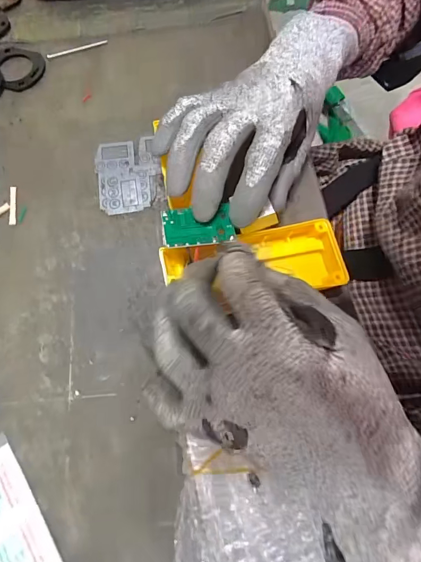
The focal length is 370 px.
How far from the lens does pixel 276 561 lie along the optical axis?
0.748 ft

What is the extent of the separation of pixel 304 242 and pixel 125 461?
0.607 ft

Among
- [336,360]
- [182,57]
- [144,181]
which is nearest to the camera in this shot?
[336,360]

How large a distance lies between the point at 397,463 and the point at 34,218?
0.27 meters

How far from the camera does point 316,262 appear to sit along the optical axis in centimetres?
28.8

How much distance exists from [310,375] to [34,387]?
0.18 m

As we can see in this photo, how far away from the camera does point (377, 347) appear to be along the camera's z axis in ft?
1.39

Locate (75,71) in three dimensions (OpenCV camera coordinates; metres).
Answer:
(-0.132, -0.205, 0.316)

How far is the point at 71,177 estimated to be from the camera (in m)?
0.29

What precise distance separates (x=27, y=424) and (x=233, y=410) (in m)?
0.14

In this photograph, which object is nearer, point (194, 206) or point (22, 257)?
point (194, 206)

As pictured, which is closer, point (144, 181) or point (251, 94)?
point (251, 94)

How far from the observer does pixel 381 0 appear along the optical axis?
267mm

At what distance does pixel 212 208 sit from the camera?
23.6 cm

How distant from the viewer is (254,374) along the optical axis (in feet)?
0.59

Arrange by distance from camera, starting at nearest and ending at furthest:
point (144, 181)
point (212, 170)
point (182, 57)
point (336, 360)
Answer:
point (336, 360) → point (212, 170) → point (144, 181) → point (182, 57)

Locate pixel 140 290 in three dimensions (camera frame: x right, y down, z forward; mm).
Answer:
(-53, 4, 278)

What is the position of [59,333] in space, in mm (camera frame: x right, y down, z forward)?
(-109, 35, 264)

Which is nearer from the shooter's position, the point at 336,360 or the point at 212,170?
the point at 336,360

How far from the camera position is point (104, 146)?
30.1 centimetres

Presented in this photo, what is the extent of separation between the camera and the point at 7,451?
0.24 meters

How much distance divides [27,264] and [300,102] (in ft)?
0.74

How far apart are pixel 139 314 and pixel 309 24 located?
0.840ft
